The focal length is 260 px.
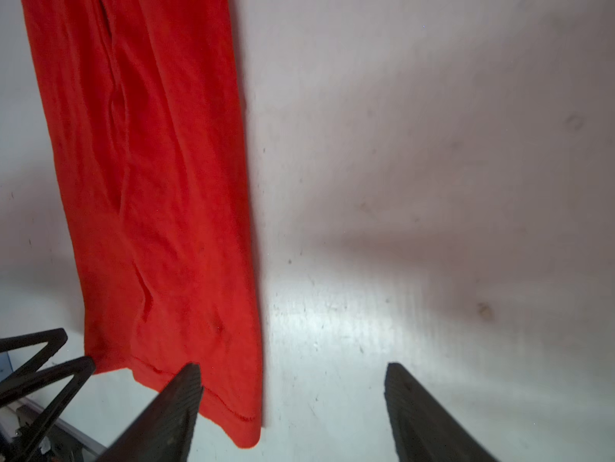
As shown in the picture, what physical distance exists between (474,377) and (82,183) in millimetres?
320

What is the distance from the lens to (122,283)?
0.224 meters

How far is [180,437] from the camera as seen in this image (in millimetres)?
77

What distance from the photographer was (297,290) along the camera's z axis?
152mm

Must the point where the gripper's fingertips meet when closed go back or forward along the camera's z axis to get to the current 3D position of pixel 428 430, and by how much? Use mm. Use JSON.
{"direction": "back", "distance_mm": 25}

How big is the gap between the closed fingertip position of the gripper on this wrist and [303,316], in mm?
59

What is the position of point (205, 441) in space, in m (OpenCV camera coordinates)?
(-0.084, 0.162, 0.209)

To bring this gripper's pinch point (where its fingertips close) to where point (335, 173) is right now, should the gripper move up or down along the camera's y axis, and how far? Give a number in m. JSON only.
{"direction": "up", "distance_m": 0.078}

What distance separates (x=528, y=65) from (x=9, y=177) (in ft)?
1.679

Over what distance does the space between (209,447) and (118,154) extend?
9.26 inches

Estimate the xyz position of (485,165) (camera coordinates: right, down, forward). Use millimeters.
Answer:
(71, -25, 109)

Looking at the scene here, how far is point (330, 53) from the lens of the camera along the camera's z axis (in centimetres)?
12.7

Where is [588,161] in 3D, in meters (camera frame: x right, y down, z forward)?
(0.098, -0.023, 0.097)

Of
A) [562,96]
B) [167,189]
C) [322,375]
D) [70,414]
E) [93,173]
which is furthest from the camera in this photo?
[70,414]

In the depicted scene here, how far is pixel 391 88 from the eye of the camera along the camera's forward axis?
119 millimetres

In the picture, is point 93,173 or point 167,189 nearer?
point 167,189

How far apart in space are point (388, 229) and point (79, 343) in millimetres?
363

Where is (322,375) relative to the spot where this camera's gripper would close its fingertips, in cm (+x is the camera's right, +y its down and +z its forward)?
(1.5, 2.9, 5.9)

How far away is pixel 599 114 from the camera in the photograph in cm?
9.4

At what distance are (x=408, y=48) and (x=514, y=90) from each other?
0.043 meters

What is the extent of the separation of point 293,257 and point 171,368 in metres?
0.148

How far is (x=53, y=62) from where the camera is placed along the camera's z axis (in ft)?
0.732

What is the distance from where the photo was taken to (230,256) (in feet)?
0.522

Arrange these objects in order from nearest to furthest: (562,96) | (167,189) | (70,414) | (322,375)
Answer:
(562,96)
(322,375)
(167,189)
(70,414)

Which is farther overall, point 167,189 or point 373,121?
point 167,189

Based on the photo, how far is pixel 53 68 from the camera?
0.735 feet

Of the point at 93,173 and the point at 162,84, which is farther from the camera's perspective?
the point at 93,173
